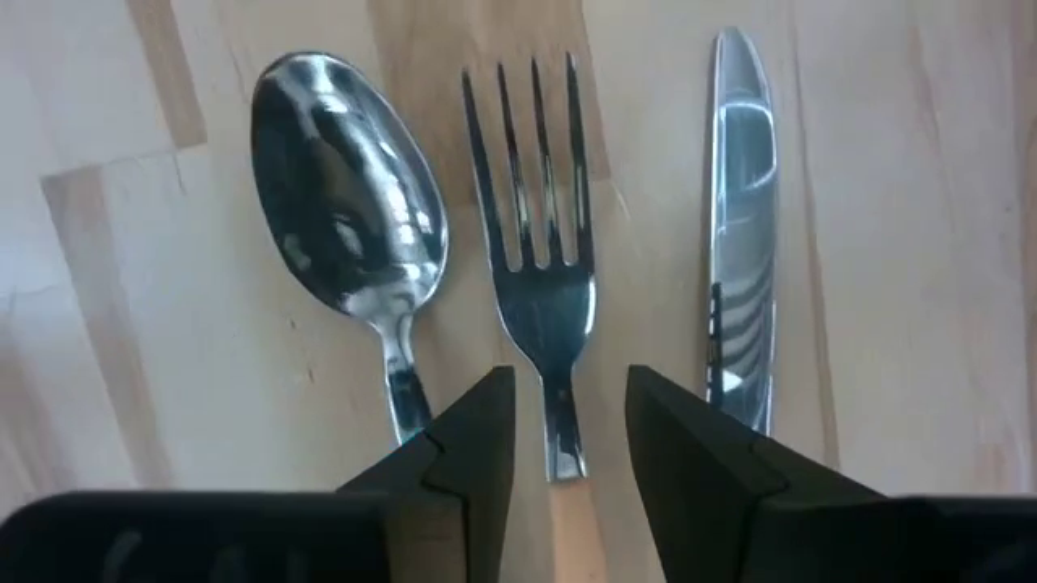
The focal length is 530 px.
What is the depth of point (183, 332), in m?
0.129
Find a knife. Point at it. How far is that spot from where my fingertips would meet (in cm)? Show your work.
Where the fingertips would meet: at (574, 384), depth ≈ 10.9 cm
Knife: at (742, 243), depth ≈ 11.9 cm
Ahead = object depth − fingertip depth = 11.9 − 10.9 = 1.0 cm
Right of the fingertips ≈ 3.9 cm
Down from the fingertips ≈ -3.0 cm
Distance = √(ahead² + right² + down²) = √(1.0² + 3.9² + (-3.0)²) = 5.0 cm
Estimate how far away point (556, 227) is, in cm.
12.1
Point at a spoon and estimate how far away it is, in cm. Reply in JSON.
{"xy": [350, 229], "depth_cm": 10.9}
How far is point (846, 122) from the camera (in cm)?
11.5
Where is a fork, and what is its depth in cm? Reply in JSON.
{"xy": [548, 305], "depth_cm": 12.1}
